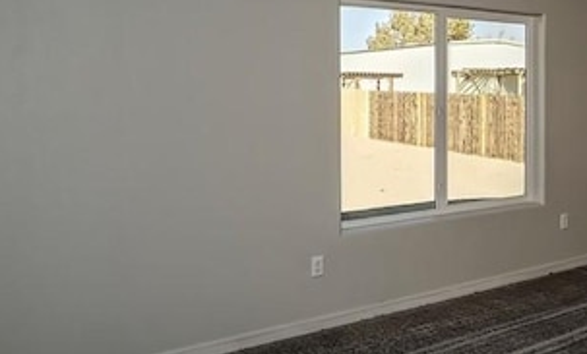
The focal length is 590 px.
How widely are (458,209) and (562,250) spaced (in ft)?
3.72

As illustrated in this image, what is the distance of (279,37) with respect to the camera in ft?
11.1

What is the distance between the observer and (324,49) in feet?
11.5

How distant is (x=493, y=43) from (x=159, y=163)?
8.47 feet

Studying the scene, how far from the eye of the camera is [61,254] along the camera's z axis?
306 centimetres

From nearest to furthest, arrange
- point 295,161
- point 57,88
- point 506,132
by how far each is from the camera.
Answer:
point 57,88, point 295,161, point 506,132

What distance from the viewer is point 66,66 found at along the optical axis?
2.98 metres

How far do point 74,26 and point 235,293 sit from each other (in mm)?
1607

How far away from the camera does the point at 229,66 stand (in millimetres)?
3289

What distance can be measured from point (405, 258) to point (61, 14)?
96.3 inches

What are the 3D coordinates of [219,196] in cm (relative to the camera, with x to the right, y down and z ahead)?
(-38, 10, 334)

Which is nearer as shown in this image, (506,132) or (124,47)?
(124,47)

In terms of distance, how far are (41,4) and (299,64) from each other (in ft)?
4.28

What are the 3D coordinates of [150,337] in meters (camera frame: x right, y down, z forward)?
(-0.71, 0.82, 3.28)

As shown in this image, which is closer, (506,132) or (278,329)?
(278,329)

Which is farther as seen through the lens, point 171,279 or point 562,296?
point 562,296

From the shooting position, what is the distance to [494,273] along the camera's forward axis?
4.26 metres

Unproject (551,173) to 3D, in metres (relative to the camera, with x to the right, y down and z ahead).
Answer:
(2.05, -0.03, 4.41)

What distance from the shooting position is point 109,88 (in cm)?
306

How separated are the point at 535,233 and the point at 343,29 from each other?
2224 millimetres

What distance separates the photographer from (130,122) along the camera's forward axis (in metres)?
3.12

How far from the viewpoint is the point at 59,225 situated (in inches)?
120

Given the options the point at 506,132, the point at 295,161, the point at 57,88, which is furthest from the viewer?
the point at 506,132
